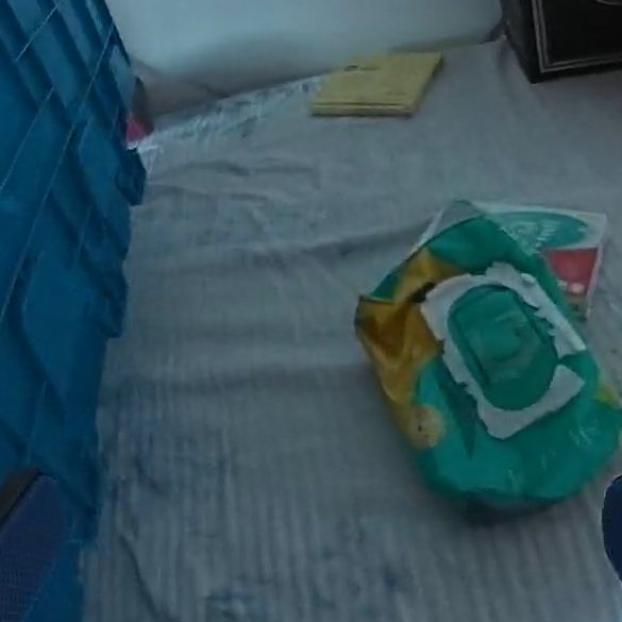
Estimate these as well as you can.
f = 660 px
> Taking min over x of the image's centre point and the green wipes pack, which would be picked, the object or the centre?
the centre
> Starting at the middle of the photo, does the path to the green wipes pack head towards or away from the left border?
away from
